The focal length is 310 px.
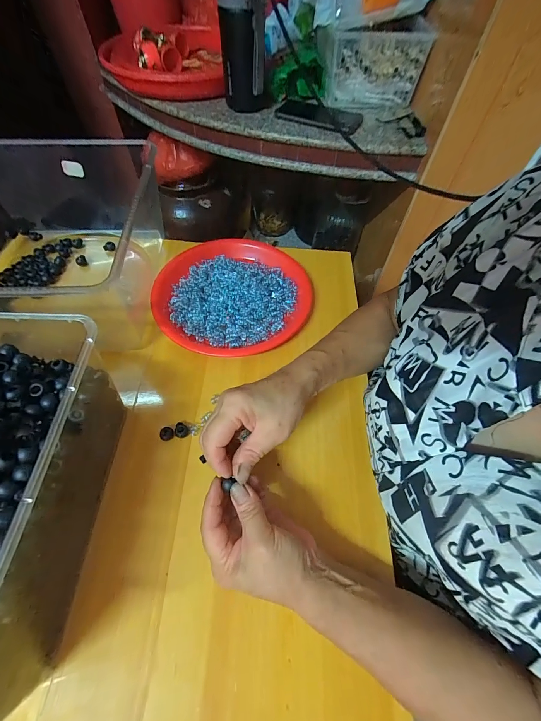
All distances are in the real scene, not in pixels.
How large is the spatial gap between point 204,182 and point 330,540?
1.047 m

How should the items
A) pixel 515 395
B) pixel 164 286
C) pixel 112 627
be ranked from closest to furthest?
pixel 515 395 → pixel 112 627 → pixel 164 286

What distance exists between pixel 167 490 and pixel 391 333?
31.1 cm

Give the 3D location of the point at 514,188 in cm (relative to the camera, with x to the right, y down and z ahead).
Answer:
(17.4, -12.3, 21.8)

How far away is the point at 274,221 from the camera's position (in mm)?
1302

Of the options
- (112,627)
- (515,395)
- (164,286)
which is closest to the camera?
(515,395)

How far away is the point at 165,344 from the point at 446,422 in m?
0.338

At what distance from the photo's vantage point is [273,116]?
640 mm

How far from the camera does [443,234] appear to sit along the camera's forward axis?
11.58 inches

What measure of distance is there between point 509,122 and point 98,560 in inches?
32.68

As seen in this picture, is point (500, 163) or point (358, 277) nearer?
point (500, 163)

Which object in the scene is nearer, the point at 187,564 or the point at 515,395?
the point at 515,395

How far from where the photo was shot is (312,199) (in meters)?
1.247

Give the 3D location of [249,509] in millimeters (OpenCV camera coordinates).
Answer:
(-18, 126, 259)

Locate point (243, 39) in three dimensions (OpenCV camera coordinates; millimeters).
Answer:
(-53, -628, 597)

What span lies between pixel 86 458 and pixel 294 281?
1.178 ft

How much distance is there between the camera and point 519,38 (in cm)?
42.5

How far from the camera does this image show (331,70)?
64.4 centimetres

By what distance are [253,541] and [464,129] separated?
0.691 meters

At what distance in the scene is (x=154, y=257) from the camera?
0.537 meters

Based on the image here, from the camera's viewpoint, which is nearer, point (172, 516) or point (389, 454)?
point (389, 454)

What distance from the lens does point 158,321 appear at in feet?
1.368

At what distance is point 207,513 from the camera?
0.259 metres
